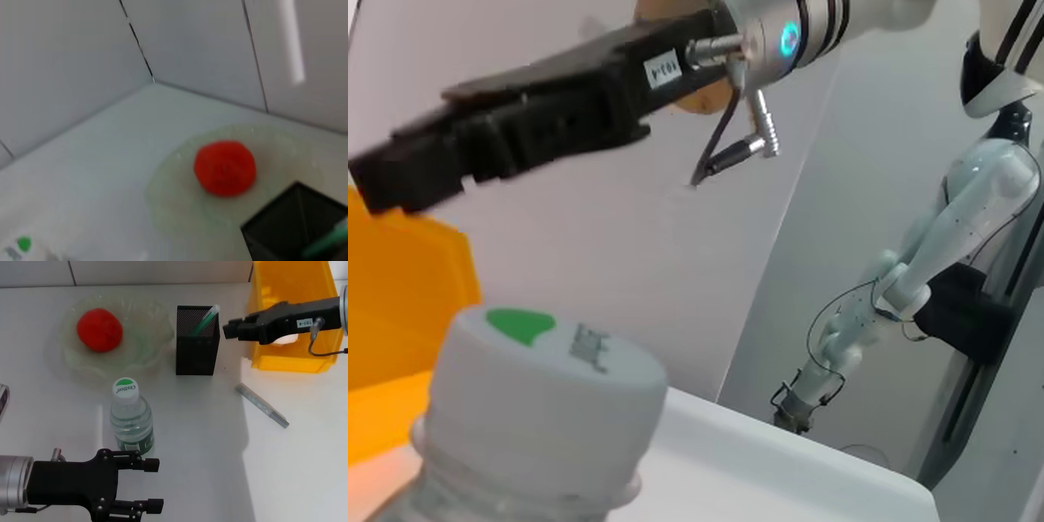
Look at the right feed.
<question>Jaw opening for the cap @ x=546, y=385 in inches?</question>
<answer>1.2 in.</answer>
